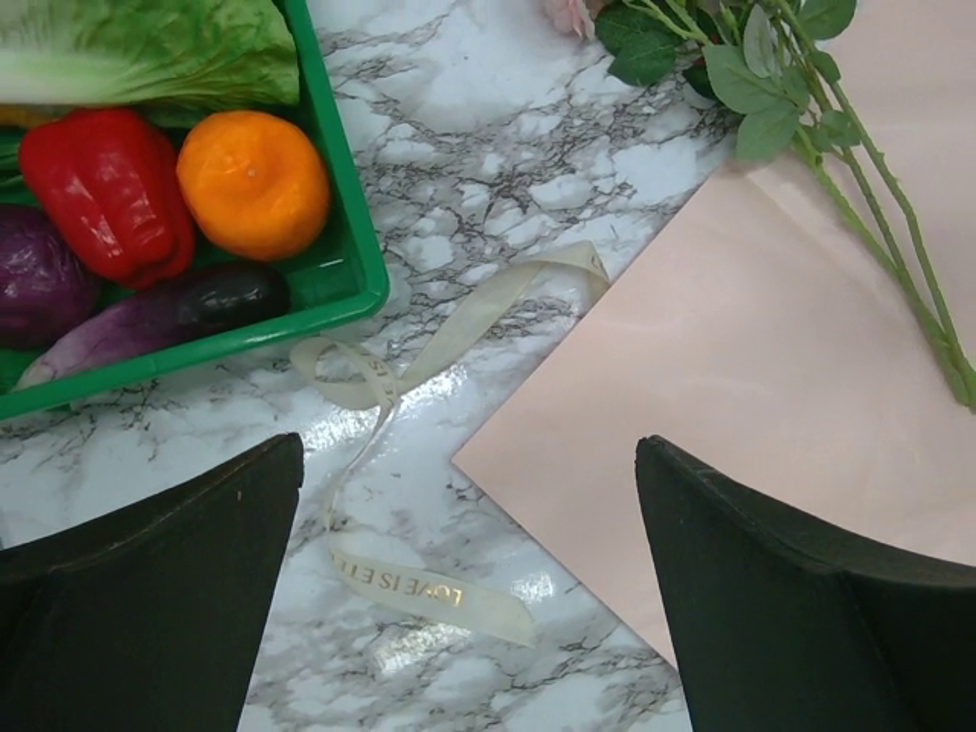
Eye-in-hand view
**Are the gripper fingertips closer than 100mm to the green tray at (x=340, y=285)? Answer yes or no.**
No.

**Tell me how much farther the gripper must advance to line up with the paper at (x=754, y=342).**
Approx. 180mm.

**how far is the cream ribbon in front of gripper along the direction its pointing**
Approx. 46mm.

**Where does the cream ribbon sit, left or right, with respect to the gripper?**
Pretty sure it's left.

**State the lateral offset of the paper at (x=754, y=342) with respect to the gripper tips.**
My estimate is 176mm right.

